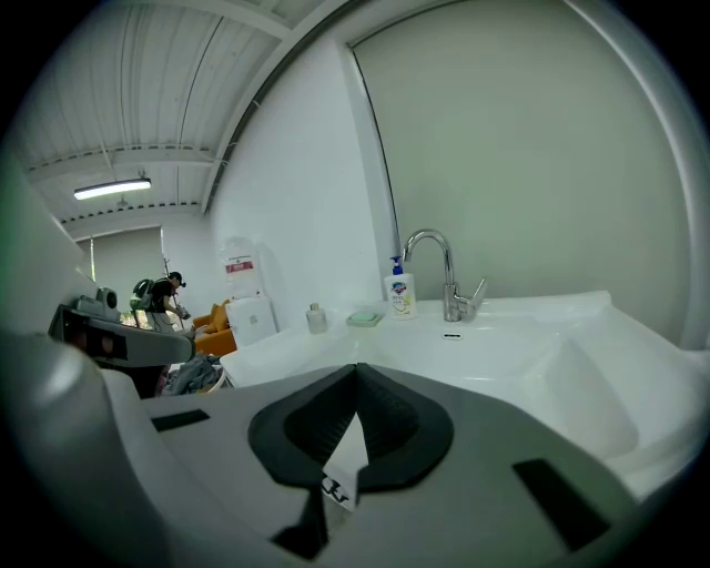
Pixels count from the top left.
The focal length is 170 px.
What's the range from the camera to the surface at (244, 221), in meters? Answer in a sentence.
The camera sees the surface at (244, 221) at a depth of 1.40 m.
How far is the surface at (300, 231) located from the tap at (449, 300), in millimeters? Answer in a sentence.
The estimated distance from the tap at (449, 300) to the surface at (300, 231) is 798 mm.
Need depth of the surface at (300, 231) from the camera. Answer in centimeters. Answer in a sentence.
The distance between the lens and the surface at (300, 231) is 88 cm.
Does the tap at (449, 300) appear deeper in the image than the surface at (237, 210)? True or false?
false
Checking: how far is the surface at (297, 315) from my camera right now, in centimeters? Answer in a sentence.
From the lens, the surface at (297, 315) is about 105 cm away.
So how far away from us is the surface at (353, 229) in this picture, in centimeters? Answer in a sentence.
The camera sees the surface at (353, 229) at a depth of 66 cm.
